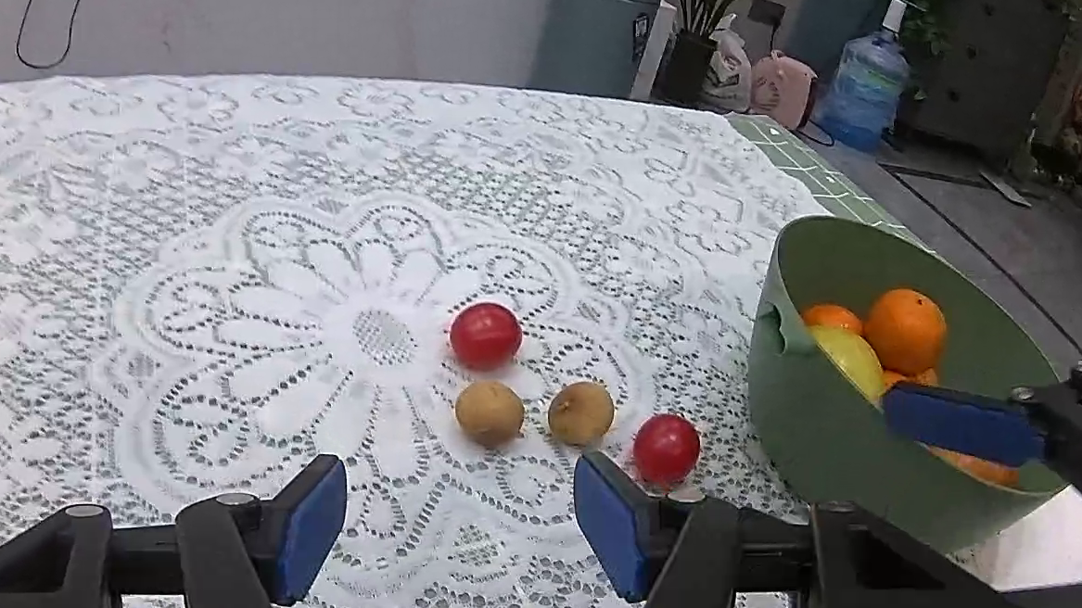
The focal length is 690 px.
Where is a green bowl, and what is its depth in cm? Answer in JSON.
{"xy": [828, 439], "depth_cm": 24.3}
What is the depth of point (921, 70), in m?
2.13
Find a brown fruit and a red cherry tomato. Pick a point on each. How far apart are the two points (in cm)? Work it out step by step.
Brown fruit: at (581, 414), depth ≈ 27.8 cm
Red cherry tomato: at (483, 335), depth ≈ 30.1 cm
Offset across the image ≈ 5.1 cm
Depth offset = 30.1 − 27.8 = 2.3 cm
Total distance = √(offset across the image² + depth offset²) = √(5.1² + 2.3²) = 5.6 cm
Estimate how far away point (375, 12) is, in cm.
150.6
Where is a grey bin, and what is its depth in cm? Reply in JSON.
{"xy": [602, 13], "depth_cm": 145.4}
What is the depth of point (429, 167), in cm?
45.9
